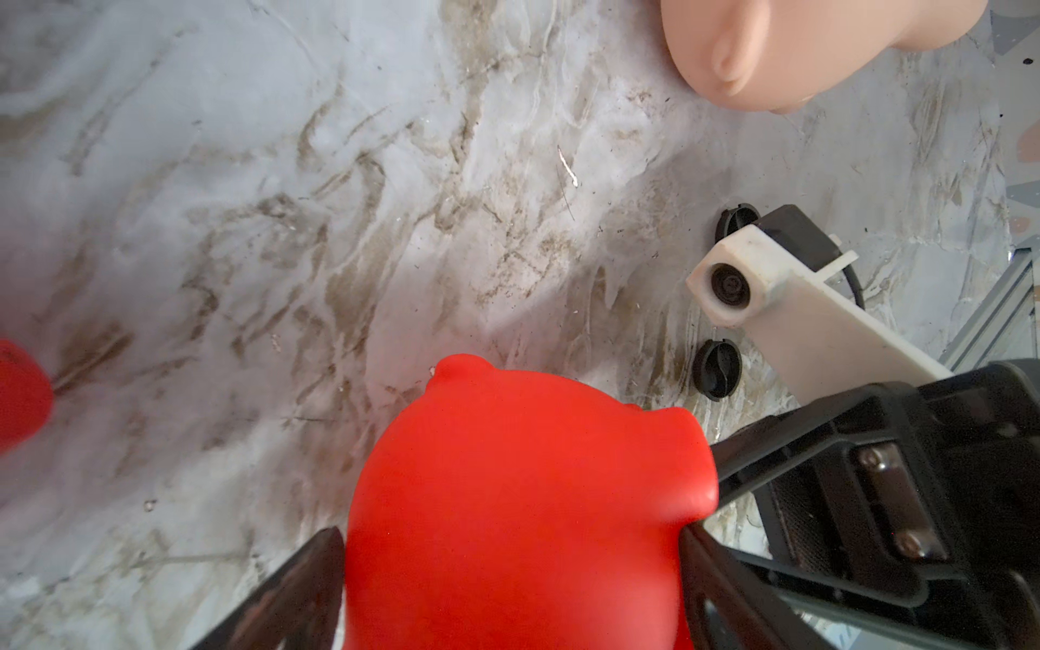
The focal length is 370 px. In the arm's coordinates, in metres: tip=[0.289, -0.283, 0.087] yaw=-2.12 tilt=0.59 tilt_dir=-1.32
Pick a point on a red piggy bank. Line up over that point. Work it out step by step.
Red piggy bank: pixel (528, 495)
Spot straight below the gripper: (514, 544)
Gap right in the image ≈ -0.003 m
Gap up in the image ≈ 0.018 m
Image right, in the arm's axes = (cos(yaw), sin(yaw)) = (cos(-2.12), sin(-2.12)) = (-0.522, -0.853)
Image up, in the arm's axes = (-sin(yaw), cos(yaw)) = (0.853, -0.522)
Move = gap right × image right + gap up × image up = -0.003 × (-0.522, -0.853) + 0.018 × (0.853, -0.522) = (0.017, -0.007) m
New position = tip + move = (0.289, -0.283) + (0.017, -0.007) = (0.306, -0.290) m
Length of the move = √(0.017² + (-0.007)²) = 0.018 m
Lined up before the move (within 0.02 m)? 0.018 < 0.02, so yes
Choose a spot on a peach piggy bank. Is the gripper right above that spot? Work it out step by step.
Peach piggy bank: pixel (756, 52)
Spot straight below the gripper: (514, 544)
Gap right in the image ≈ 0.108 m
Gap up in the image ≈ 0.149 m
Image right, in the arm's axes = (cos(yaw), sin(yaw)) = (cos(-2.12), sin(-2.12)) = (-0.522, -0.853)
Image up, in the arm's axes = (-sin(yaw), cos(yaw)) = (0.853, -0.522)
Move = gap right × image right + gap up × image up = 0.108 × (-0.522, -0.853) + 0.149 × (0.853, -0.522) = (0.071, -0.170) m
New position = tip + move = (0.289, -0.283) + (0.071, -0.170) = (0.360, -0.453) m
Length of the move = √(0.071² + (-0.170)²) = 0.184 m
Lined up (within 0.02 m)? 0.184 ≥ 0.02, so no
